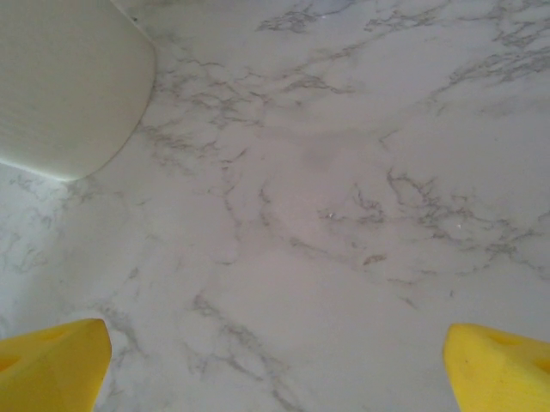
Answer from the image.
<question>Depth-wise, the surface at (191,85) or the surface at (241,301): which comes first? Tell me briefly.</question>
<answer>That's the surface at (241,301).</answer>
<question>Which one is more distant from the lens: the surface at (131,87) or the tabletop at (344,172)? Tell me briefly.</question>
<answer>The farther one is the surface at (131,87).</answer>
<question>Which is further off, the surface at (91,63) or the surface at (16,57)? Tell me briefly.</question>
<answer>The surface at (91,63) is further.</answer>
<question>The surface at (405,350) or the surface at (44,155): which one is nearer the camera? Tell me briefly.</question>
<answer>It's the surface at (405,350).</answer>
